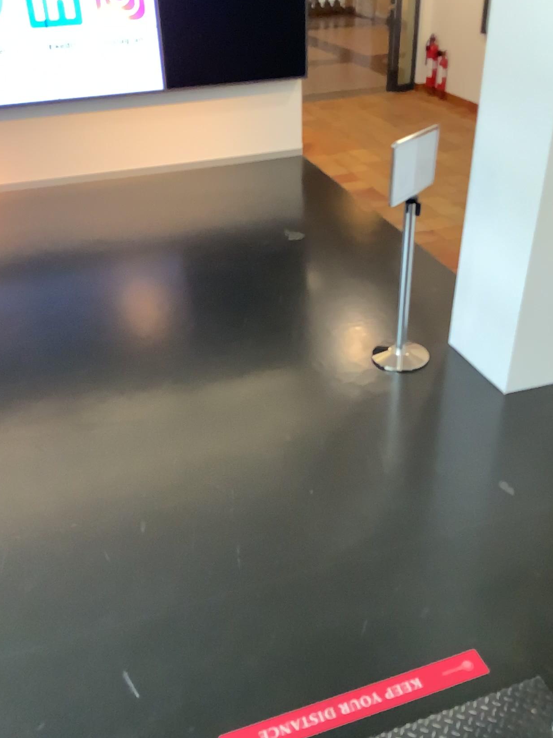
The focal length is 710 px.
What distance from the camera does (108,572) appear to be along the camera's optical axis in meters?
3.02

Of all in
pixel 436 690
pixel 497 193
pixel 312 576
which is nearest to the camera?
pixel 436 690

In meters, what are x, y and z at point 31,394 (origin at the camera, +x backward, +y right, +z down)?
(-4.16, -1.45, 0.15)

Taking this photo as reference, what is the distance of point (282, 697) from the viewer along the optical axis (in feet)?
8.28

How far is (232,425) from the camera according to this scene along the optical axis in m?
3.88

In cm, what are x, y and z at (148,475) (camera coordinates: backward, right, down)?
(-354, -64, 53)

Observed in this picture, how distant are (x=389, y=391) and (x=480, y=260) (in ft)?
2.97

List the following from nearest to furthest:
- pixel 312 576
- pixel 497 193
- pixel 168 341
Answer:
pixel 312 576, pixel 497 193, pixel 168 341

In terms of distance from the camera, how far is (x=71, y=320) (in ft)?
16.2

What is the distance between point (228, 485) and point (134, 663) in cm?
101

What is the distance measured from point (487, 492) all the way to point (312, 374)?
4.27 ft

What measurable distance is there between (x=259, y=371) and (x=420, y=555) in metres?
1.64

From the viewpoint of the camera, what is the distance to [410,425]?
3.84m

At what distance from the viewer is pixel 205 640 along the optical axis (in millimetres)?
2733

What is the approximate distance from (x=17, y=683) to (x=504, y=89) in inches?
133

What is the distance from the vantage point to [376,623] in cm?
278

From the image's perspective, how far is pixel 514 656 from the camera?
8.70 ft

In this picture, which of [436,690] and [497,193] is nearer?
[436,690]

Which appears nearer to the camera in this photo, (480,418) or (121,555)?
(121,555)

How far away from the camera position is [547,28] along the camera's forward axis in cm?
308

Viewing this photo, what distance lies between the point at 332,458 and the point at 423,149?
1.82 m

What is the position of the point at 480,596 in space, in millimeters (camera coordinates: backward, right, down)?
(-2885, 821, 913)

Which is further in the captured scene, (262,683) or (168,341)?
(168,341)
